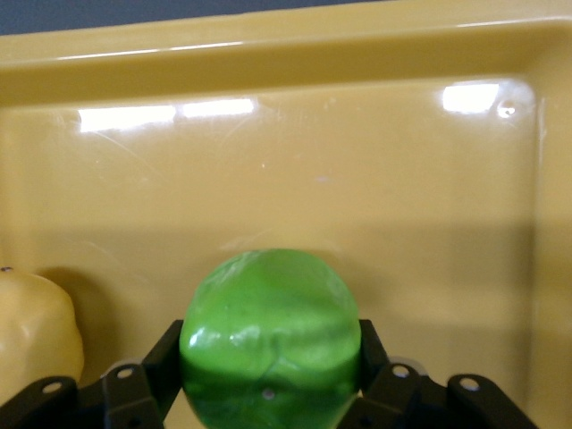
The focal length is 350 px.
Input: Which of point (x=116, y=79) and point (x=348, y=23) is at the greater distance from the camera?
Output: Point (x=116, y=79)
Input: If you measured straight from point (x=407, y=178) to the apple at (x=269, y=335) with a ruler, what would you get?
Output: 0.10 m
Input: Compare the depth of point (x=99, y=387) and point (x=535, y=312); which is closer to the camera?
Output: Point (x=99, y=387)
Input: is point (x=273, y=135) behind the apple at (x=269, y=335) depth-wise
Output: Yes
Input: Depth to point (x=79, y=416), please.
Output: 0.10 m
